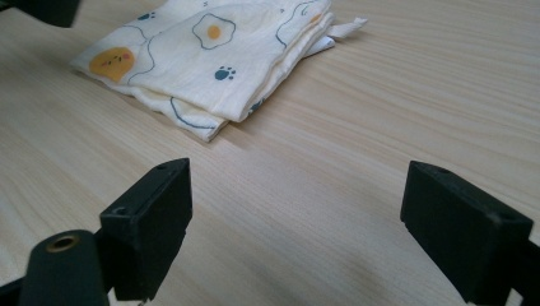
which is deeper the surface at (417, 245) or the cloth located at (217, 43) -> It would be the cloth located at (217, 43).
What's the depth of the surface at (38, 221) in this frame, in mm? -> About 139 millimeters from the camera.
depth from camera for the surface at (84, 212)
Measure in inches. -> I'd estimate 5.5 inches.
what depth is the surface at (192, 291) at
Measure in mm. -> 116 millimeters, roughly.
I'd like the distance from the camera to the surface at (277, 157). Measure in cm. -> The depth is 15.5 centimeters.
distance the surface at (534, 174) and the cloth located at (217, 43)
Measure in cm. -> Approximately 20.8 centimeters.
